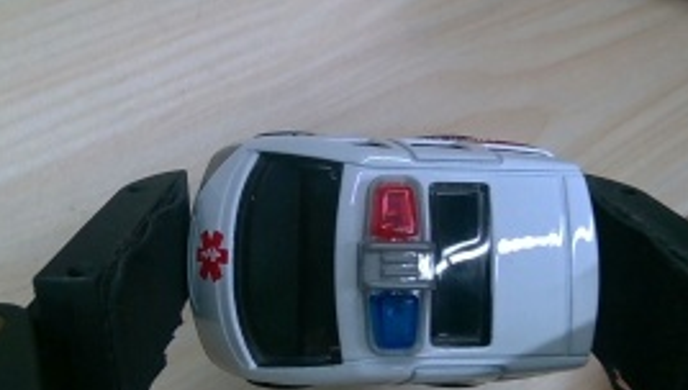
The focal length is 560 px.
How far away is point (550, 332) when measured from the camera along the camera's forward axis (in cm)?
7.9

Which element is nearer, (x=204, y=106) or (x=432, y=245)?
(x=432, y=245)

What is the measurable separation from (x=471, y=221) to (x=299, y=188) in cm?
2.5

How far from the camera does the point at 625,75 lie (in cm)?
18.7

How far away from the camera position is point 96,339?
0.222 feet

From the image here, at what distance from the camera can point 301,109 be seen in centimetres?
17.2

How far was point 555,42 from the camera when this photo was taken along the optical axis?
0.614 ft

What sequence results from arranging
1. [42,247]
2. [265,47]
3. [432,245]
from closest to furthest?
[432,245] < [42,247] < [265,47]

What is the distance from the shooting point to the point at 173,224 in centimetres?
8.8

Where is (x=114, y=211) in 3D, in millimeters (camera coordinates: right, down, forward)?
(-35, 3, 84)

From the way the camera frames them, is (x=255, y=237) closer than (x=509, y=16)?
Yes

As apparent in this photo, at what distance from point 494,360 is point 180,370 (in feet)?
0.333

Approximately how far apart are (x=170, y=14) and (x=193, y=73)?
2.2 cm

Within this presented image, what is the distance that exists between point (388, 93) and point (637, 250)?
0.352 ft

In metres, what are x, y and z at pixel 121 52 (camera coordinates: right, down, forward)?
(-0.070, -0.045, 0.171)

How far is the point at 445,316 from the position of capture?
77 mm

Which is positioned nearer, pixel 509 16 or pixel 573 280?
pixel 573 280

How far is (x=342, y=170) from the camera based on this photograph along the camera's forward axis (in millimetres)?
78

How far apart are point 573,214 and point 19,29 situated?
17.0 centimetres

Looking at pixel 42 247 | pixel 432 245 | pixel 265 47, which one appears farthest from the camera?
pixel 265 47

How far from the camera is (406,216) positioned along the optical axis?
0.247ft

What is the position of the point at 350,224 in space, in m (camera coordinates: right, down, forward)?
(0.001, 0.004, 0.076)
